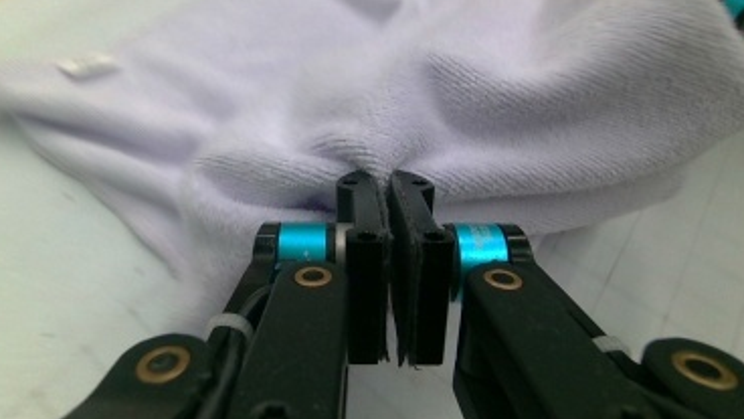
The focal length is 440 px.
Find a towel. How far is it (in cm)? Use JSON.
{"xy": [538, 86], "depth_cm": 12.1}
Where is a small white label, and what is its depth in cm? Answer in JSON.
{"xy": [85, 67], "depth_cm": 25.0}
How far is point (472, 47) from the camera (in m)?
0.138
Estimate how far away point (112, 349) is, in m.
0.164
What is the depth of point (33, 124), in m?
0.222
